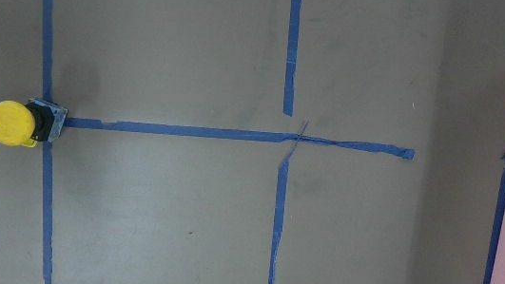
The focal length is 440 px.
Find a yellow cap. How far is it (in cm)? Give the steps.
Position in the image: (11, 124)
Opposite edges: (11, 101), (11, 145)
Span in pixels = 145 − 101 = 44 px
Real span ≈ 3.7 cm
Depth = focal length × real span / span in pixels = 440 × 3.7 / 44 = 37.0 cm
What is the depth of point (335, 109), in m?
0.45
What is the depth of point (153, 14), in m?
0.43
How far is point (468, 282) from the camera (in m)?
0.48
